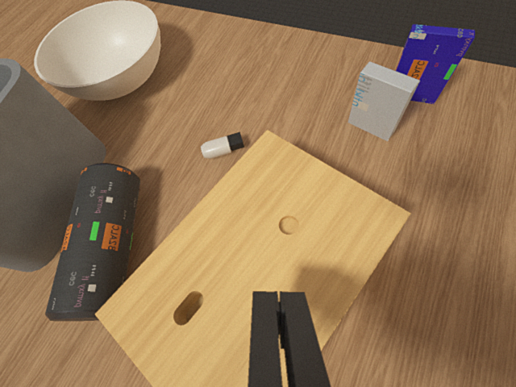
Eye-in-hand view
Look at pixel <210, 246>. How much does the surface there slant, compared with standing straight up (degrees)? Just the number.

90

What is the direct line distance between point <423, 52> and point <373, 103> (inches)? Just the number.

2.5

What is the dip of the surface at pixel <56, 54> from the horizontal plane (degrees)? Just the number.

69

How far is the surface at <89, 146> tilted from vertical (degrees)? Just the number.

0

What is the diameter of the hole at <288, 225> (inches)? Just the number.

0.6

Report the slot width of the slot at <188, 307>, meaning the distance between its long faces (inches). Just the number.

0.5

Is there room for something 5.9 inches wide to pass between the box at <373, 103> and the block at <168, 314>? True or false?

False

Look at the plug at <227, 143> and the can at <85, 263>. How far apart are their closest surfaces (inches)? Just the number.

2.7

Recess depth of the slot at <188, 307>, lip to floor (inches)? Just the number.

0.9

